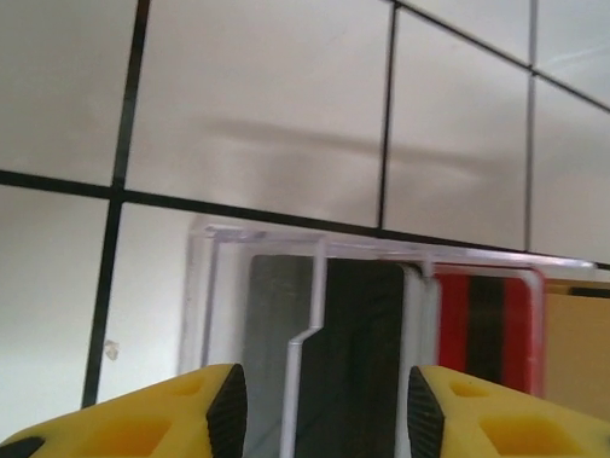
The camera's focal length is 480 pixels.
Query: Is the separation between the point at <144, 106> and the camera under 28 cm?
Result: Yes.
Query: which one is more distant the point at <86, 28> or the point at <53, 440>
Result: The point at <86, 28>.
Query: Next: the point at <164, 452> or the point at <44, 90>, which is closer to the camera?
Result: The point at <164, 452>.
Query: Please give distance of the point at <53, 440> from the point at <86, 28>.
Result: 11.5 cm.
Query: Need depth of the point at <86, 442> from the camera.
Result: 6.5 cm.
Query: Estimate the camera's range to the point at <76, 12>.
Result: 13.5 cm.
